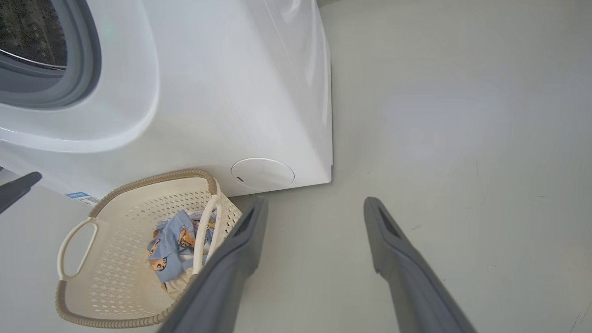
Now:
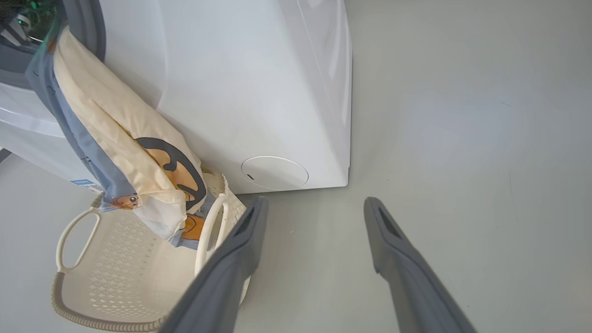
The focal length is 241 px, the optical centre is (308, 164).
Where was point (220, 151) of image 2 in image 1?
[210, 156]
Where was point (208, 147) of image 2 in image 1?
[199, 152]
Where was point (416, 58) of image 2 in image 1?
[390, 60]
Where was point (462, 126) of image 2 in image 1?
[434, 121]
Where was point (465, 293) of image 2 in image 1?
[442, 271]
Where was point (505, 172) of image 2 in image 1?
[473, 161]
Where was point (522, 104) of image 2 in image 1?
[487, 97]
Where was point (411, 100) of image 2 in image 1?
[387, 99]
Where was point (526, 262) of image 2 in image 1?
[494, 240]
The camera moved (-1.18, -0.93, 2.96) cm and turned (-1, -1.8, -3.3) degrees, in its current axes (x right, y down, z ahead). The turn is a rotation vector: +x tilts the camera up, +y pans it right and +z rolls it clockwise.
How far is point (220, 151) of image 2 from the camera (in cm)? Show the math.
In image 1: (210, 156)
Lens distortion: small
Without the rotation = (210, 156) rotated by (1, 1.8, 3.3) degrees = (219, 147)
Shift in y = 147 − 151 = -4 px, too small to triangulate
Depth by eye ≈ 34.7 cm
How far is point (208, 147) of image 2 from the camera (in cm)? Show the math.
In image 1: (199, 152)
Lens distortion: small
Without the rotation = (199, 152) rotated by (1, 1.8, 3.3) degrees = (209, 142)
Shift in y = 142 − 147 = -5 px, too small to triangulate
Depth by eye ≈ 33.8 cm
